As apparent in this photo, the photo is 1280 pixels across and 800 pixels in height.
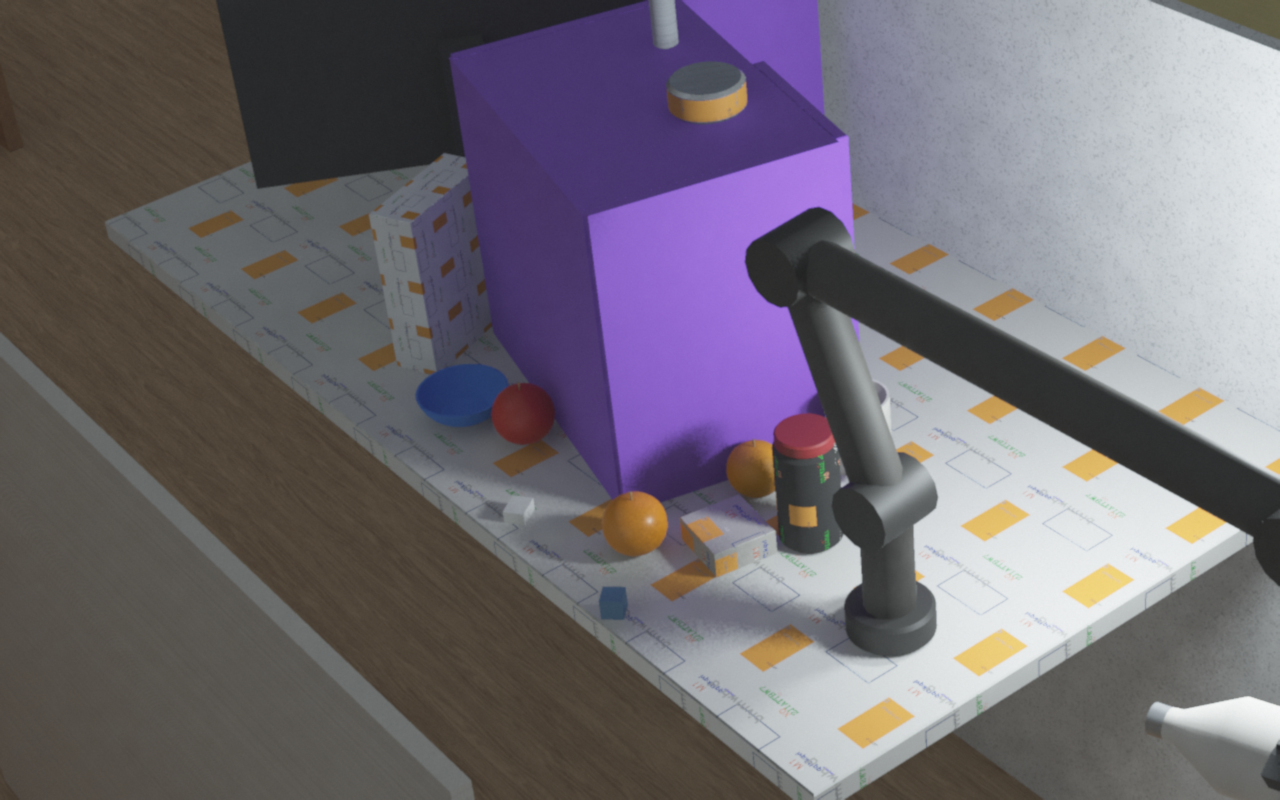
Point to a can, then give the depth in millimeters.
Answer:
(706, 92), 2488 millimeters

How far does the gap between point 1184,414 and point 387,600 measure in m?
1.594

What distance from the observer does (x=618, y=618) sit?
2.433 meters

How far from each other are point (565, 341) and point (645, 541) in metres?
0.253

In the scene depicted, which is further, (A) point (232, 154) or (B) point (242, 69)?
(A) point (232, 154)

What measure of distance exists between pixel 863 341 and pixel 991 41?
382 millimetres

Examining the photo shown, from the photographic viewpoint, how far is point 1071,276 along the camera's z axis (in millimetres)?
2776

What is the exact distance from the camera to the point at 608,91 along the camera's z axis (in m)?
2.589

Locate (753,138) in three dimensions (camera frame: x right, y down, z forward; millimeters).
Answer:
(119, -273, 2468)

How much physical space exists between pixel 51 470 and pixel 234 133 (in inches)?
110.65

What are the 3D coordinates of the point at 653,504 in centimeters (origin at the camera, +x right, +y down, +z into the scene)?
(1.4, 11.0, 249.4)

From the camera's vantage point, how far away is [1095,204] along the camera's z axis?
8.816 ft

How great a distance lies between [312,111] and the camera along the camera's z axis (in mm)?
3001

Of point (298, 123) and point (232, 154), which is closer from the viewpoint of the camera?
point (298, 123)

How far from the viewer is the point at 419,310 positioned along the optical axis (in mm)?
2794

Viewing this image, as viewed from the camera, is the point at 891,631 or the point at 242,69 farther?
the point at 242,69

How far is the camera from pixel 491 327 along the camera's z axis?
2.922m

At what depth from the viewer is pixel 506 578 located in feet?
12.588

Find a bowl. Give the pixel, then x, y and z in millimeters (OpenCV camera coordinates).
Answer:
(460, 394), at (-212, -7, 2794)
